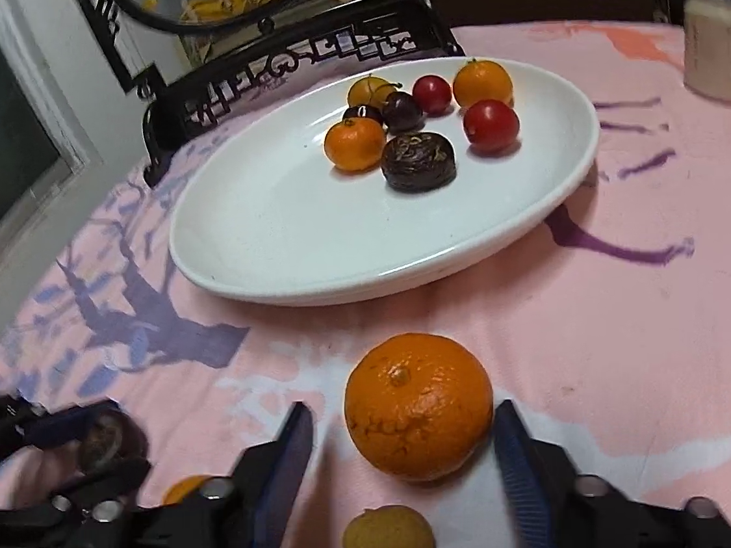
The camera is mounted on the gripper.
how wide would u say the large orange at (420, 399) is
Report lengths in inches. Use a full sentence.
The width of the large orange at (420, 399) is 1.6 in.

The large orange at (420, 399) or the white oval plate at (268, 225), which one's closer? Use a full sentence.
The white oval plate at (268, 225) and the large orange at (420, 399) differ in depth, and the closer of them is the large orange.

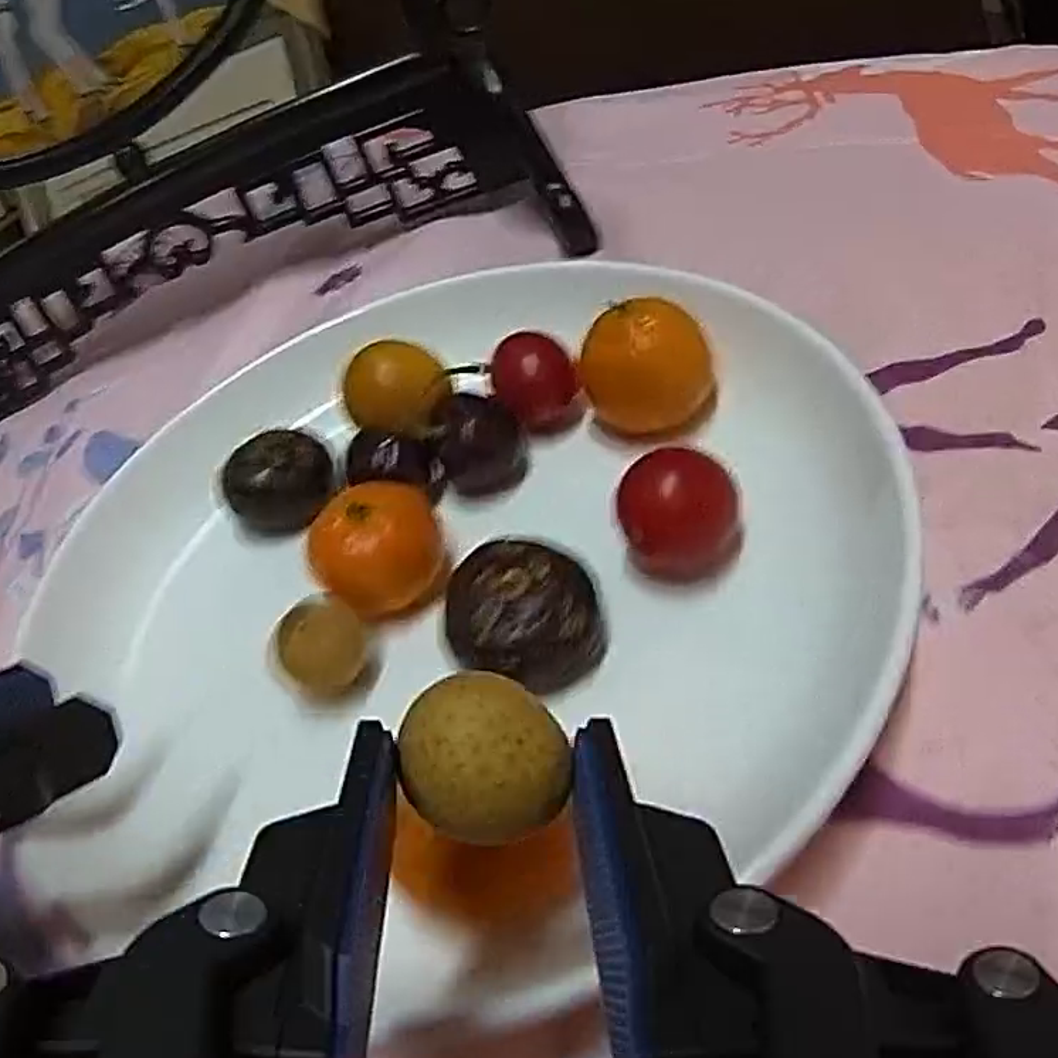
how wide would u say the round yellow fruit at (482, 750) is
Report lengths in inches. Use a full sentence.
The width of the round yellow fruit at (482, 750) is 1.0 in.

The round yellow fruit at (482, 750) or the white oval plate at (750, 687), which one's closer? Use a full sentence.
The white oval plate at (750, 687) and the round yellow fruit at (482, 750) differ in depth, and the closer of them is the round yellow fruit.

